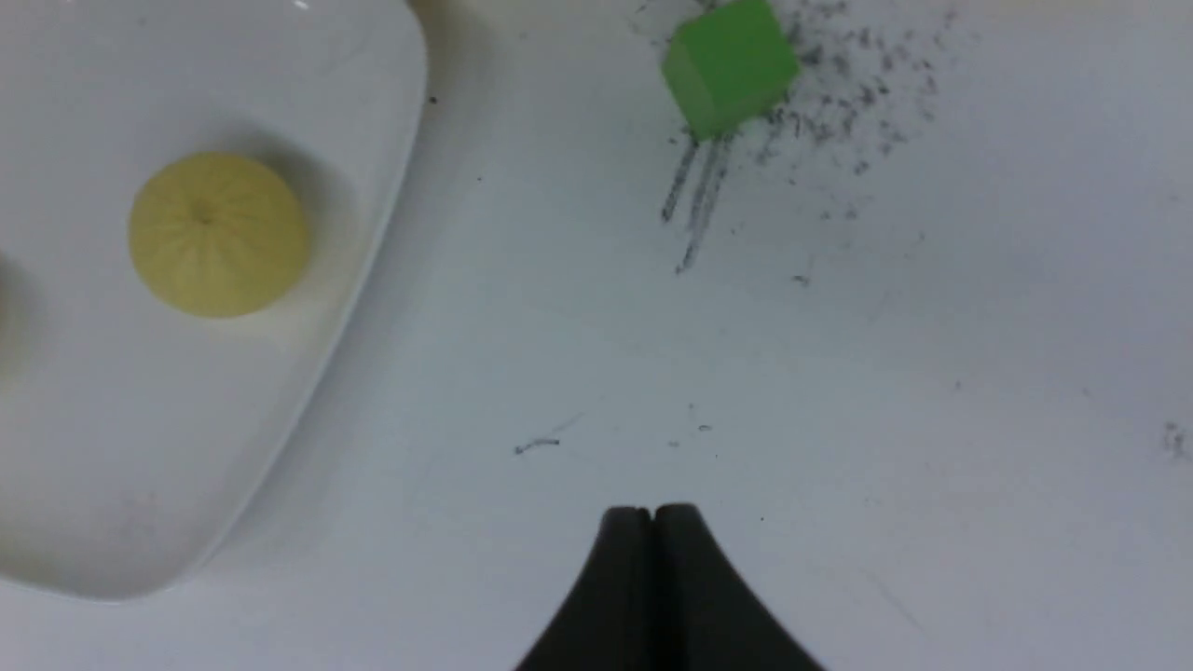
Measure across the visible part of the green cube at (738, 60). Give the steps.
Actual span ≈ 4.6 cm
Edges: (673, 95), (784, 37)
Apparent span = √((784 - 673)² + (95 - 37)²) = 125 px
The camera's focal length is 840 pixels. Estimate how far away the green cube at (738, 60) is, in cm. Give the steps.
Distance = focal length × actual span / apparent span = 840 × 4.6 / 125 = 30.9 cm
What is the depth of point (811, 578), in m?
0.307
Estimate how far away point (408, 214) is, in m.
0.316
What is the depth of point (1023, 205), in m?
0.338
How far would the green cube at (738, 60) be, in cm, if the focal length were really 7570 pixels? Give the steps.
Distance = focal length × actual span / apparent span = 7570 × 4.6 / 125 = 278.6 cm
